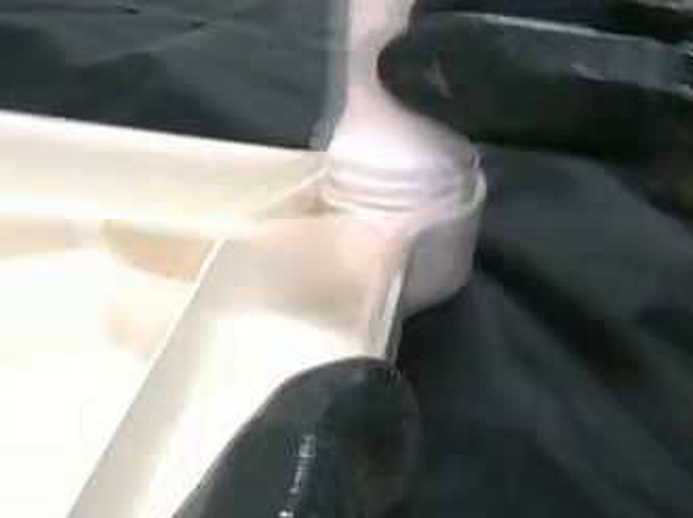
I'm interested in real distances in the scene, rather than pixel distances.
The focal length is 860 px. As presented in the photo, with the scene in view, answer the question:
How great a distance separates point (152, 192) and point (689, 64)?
15.8 centimetres

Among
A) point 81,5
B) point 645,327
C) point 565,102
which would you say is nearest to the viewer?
point 565,102

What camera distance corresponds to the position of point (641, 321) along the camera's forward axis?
266mm

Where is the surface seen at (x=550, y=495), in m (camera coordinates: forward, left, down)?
(0.204, -0.050, 0.059)

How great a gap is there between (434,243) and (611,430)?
73 mm

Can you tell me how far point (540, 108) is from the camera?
188mm

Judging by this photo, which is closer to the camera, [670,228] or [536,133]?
[536,133]

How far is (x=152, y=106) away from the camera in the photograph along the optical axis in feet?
1.253

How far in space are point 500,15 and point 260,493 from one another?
0.522ft

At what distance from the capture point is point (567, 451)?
0.216m

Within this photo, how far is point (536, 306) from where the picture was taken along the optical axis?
10.63 inches

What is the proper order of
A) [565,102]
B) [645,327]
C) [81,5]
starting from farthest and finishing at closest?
[81,5] > [645,327] > [565,102]

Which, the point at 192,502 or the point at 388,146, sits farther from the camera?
the point at 388,146

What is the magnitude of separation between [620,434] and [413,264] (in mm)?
76

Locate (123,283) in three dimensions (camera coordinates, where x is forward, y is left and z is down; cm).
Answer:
(25.6, 6.3, 0.8)

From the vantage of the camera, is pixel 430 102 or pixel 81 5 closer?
pixel 430 102

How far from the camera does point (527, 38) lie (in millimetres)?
187

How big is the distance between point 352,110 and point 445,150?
1.08 inches

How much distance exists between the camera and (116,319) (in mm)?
247

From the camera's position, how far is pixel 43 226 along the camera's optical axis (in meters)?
0.263

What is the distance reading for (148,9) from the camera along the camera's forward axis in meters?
0.483

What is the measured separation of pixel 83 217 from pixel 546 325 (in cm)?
14.0

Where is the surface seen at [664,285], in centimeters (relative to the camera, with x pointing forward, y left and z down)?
(28.5, -10.9, 0.9)
